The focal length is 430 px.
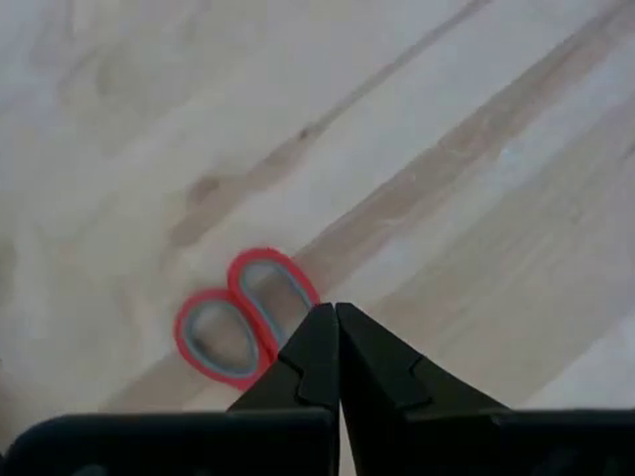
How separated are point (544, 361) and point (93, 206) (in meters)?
0.26

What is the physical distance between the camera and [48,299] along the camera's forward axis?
0.20 m

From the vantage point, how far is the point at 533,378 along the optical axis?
0.805 feet

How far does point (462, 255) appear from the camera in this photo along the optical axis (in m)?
0.24

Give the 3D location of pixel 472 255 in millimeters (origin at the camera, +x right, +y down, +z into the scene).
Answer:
(85, 10, 240)

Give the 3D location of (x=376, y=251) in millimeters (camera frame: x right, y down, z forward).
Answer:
(31, 8, 231)

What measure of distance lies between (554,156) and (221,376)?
0.718 ft

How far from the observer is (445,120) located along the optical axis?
238 mm

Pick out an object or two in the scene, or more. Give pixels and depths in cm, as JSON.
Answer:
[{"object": "red-handled scissors", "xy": [245, 314], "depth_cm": 21.7}]

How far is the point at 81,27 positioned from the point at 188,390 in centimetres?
19.0

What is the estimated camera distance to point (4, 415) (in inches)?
7.75

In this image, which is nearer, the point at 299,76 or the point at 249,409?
the point at 249,409

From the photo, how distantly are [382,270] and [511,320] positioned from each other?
0.08m

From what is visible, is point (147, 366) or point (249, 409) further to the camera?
point (147, 366)

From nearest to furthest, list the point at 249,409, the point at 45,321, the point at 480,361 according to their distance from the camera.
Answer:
1. the point at 249,409
2. the point at 45,321
3. the point at 480,361

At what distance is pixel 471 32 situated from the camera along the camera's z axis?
0.24 metres

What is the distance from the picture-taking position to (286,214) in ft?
0.73

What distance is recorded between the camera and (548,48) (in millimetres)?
248
